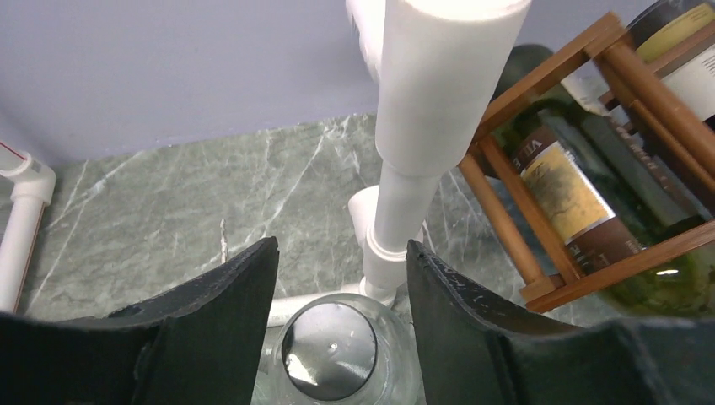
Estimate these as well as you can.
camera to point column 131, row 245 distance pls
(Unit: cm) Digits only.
40.0
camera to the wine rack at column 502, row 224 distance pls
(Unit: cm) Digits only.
23.3
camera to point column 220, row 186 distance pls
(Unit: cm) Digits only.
43.2
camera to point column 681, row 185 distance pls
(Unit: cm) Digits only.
21.6
